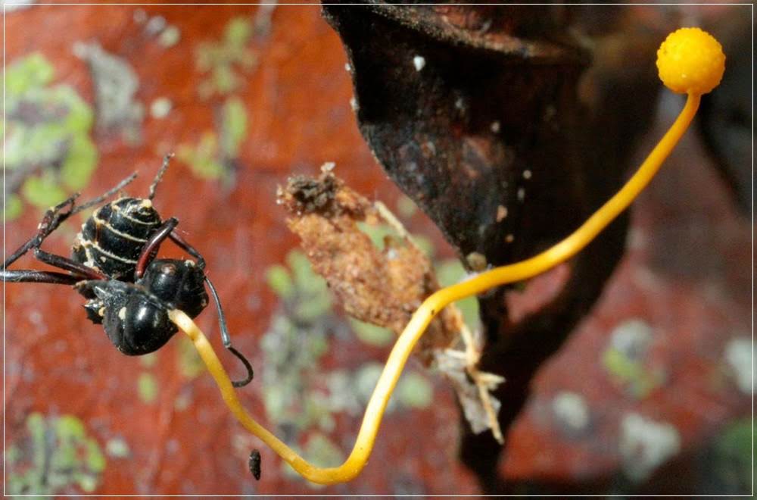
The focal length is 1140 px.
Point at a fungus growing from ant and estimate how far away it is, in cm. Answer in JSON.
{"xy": [680, 73], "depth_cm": 3.0}
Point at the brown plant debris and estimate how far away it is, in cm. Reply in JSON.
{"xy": [384, 282], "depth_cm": 3.4}
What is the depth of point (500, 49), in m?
0.03
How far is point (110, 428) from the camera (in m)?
0.04
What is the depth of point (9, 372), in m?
0.04
